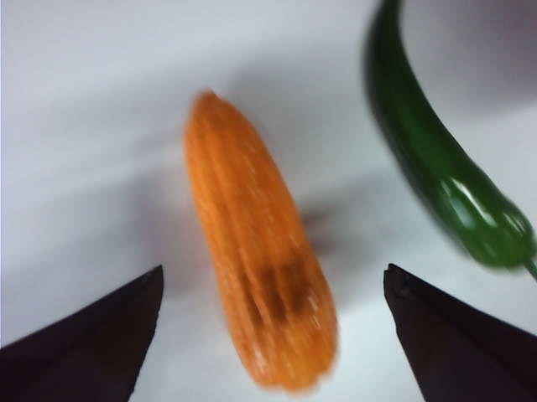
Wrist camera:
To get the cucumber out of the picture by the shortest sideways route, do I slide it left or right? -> Right
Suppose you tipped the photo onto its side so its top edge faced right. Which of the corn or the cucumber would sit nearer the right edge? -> The cucumber
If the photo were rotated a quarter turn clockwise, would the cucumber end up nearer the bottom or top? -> Bottom
